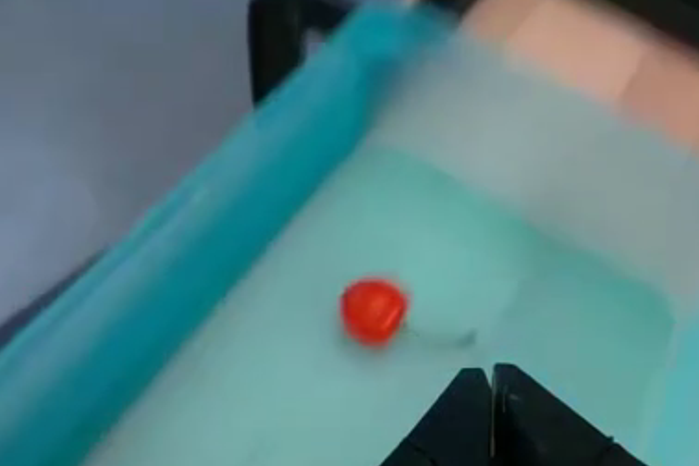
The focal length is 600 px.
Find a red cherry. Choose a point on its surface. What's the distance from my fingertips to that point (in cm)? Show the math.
Where the fingertips would meet: at (489, 398), depth ≈ 11.0 cm
Red cherry: at (374, 304), depth ≈ 22.0 cm
Ahead = object depth - fingertip depth = 22.0 - 11.0 = 11.0 cm
Right of the fingertips ≈ -3.2 cm
Down from the fingertips ≈ -1.5 cm
Distance = sqrt(ahead^2 + right^2 + down^2) = sqrt(11.0^2 + (-3.2)^2 + (-1.5)^2) = 11.6 cm
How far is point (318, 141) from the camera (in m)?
0.23
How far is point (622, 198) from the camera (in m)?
0.28
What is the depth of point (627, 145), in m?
0.30
